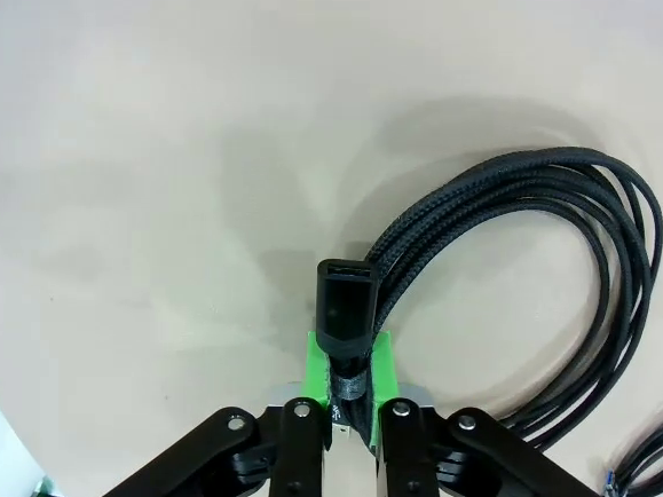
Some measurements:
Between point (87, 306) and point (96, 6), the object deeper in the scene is point (87, 306).
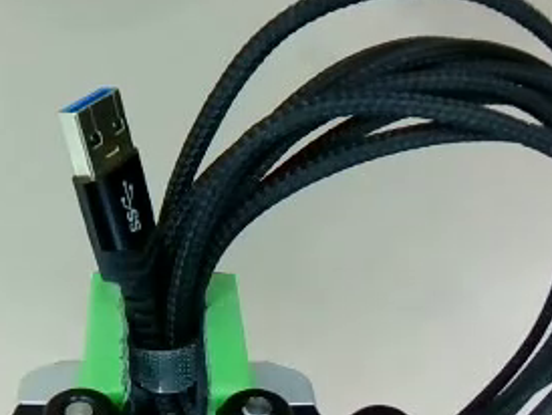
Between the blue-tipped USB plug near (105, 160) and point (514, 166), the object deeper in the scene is point (514, 166).
